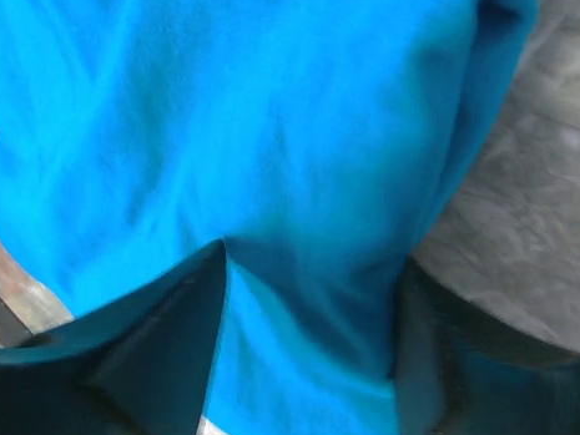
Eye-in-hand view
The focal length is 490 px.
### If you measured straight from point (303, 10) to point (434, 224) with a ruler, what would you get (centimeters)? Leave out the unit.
6.7

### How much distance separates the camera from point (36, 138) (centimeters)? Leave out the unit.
20.9

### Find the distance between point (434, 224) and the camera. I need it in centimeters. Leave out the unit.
13.3

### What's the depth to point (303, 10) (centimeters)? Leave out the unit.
10.0

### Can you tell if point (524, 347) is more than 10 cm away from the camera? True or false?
false

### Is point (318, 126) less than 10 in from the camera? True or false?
true

